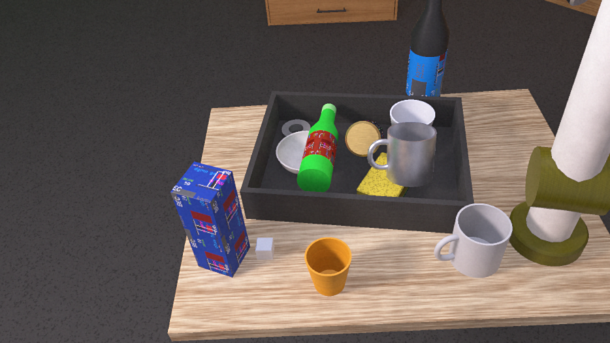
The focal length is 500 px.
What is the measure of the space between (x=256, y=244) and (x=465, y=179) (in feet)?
1.244

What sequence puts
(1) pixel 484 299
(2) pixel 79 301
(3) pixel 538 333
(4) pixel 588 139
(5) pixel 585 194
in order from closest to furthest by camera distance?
(4) pixel 588 139
(5) pixel 585 194
(1) pixel 484 299
(3) pixel 538 333
(2) pixel 79 301

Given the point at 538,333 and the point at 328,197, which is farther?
the point at 538,333

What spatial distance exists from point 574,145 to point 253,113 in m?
0.688

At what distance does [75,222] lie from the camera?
182.2cm

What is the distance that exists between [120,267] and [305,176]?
3.409ft

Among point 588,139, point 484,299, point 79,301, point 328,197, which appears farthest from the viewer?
point 79,301

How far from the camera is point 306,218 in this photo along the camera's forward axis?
91.2 cm

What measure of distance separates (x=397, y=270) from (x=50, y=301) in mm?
1249

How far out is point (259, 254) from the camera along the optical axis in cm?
85.8

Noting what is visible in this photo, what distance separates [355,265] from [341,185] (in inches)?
7.33

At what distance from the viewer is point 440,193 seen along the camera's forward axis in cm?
94.6

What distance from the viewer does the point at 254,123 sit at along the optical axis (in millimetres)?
1137

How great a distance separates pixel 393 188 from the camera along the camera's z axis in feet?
2.999

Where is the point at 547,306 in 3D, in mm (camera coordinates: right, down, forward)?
(374, 208, 772)

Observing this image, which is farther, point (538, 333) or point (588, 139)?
point (538, 333)

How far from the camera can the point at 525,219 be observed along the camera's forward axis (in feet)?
2.789

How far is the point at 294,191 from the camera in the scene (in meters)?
0.877

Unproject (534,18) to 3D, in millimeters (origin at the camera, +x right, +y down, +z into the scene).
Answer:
(1198, -799, 2620)

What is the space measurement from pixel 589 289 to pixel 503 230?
0.158m

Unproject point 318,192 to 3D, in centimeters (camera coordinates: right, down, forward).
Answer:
(2.4, 3.6, 87.2)

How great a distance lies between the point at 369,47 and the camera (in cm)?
253.0

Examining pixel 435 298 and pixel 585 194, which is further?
pixel 435 298
